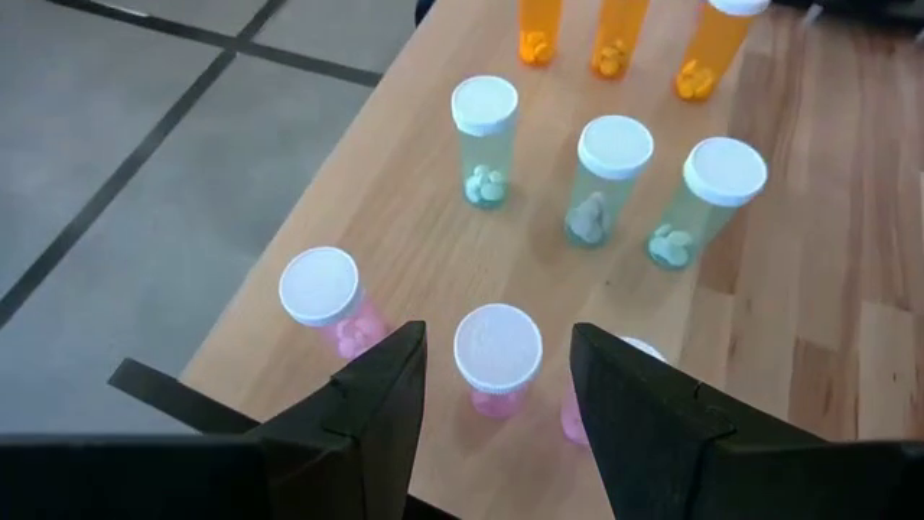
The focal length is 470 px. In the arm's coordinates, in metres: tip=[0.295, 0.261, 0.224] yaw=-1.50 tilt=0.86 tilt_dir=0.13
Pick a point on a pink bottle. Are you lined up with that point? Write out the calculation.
Pink bottle: at (497, 354)
Where the gripper would land if it went straight down: (507, 378)
Error right in the picture ≈ -0.003 m
Error up in the picture ≈ 0.007 m
Picture right, in the arm's axes = (cos(yaw), sin(yaw)) = (cos(-1.50), sin(-1.50)) = (0.071, -0.997)
Picture up, in the arm's axes = (-sin(yaw), cos(yaw)) = (0.997, 0.071)
Move = error right · picture right + error up · picture up = -0.003 · (0.071, -0.997) + 0.007 · (0.997, 0.071) = (0.007, 0.003) m
Goal = tip + move = (0.295, 0.261) + (0.007, 0.003) = (0.302, 0.264) m
Distance to move = √(0.007² + 0.003²) = 0.008 m
Lined up (within 0.02 m)? 0.008 < 0.02, so yes
